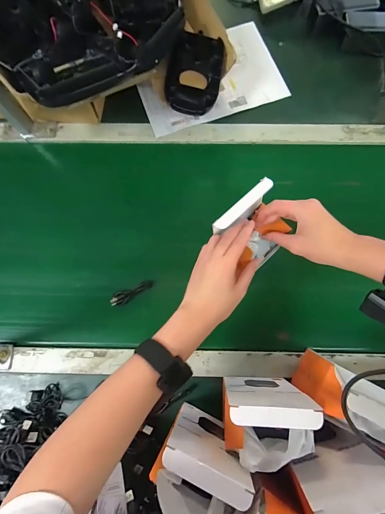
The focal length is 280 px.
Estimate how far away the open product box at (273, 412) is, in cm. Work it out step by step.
Edges: (223, 422), (323, 422)
Actual size ≈ 12.8 cm
Apparent size = 323 − 223 = 100 px
Depth = focal length × actual size / apparent size = 280 × 12.8 / 100 = 35.8 cm
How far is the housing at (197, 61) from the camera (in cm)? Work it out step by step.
Edges: (203, 34), (184, 114)
Actual size ≈ 15.3 cm
Apparent size = √((203 − 184)² + (114 − 34)²) = 82 px
Depth = focal length × actual size / apparent size = 280 × 15.3 / 82 = 52.2 cm
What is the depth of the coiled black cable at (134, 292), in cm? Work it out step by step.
Edges: (109, 302), (154, 284)
Actual size ≈ 8.4 cm
Apparent size = √((154 − 109)² + (302 − 284)²) = 48 px
Depth = focal length × actual size / apparent size = 280 × 8.4 / 48 = 49.0 cm
